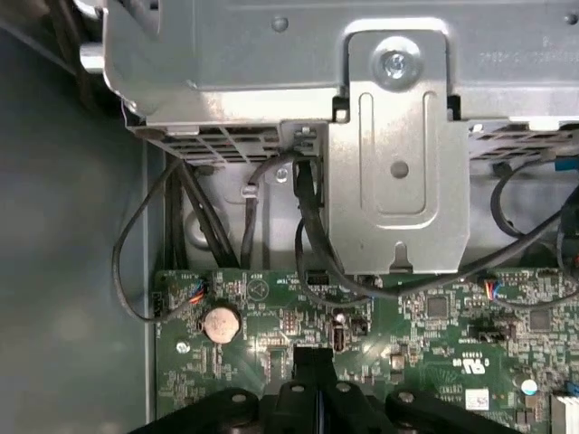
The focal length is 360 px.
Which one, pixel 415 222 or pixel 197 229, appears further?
pixel 197 229

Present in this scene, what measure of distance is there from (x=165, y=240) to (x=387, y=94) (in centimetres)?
15.6

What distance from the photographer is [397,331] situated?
204 millimetres

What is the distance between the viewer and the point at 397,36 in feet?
0.403

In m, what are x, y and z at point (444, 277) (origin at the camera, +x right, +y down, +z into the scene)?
(0.086, 0.031, 0.195)

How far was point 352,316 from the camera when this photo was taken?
0.670ft

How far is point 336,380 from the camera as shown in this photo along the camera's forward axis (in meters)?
0.119

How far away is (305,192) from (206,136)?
0.048m

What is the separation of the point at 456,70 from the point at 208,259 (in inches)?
6.52

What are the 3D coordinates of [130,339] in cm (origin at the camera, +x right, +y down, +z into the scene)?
(-8.1, 6.1, 18.4)

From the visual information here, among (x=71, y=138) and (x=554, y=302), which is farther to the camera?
(x=554, y=302)

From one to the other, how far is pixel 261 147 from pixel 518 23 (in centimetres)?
10.9

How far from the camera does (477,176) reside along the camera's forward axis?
21.9 cm

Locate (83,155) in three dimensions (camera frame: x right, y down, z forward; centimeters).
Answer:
(-8.2, -2.7, 14.3)

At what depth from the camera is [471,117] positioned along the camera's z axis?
4.96 inches

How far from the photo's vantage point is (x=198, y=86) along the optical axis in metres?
0.125

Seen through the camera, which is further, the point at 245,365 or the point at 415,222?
the point at 245,365

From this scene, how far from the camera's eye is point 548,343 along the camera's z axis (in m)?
0.202

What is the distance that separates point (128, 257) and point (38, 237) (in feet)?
0.215

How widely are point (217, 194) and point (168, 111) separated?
100 mm

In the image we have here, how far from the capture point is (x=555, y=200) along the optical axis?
0.216 meters
